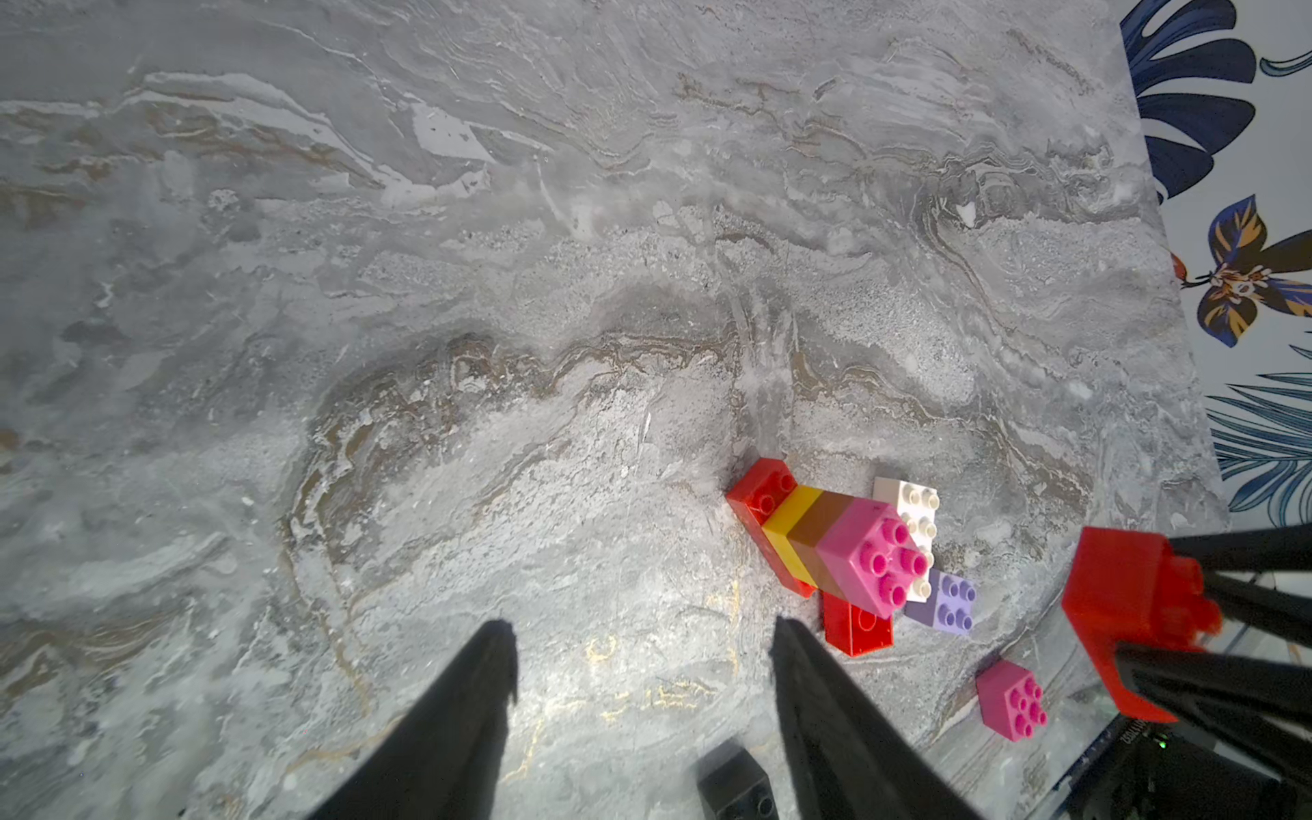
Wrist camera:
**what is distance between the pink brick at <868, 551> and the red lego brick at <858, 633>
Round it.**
10 centimeters

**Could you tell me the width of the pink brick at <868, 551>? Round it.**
4 centimeters

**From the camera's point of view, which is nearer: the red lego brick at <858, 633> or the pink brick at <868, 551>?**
The pink brick

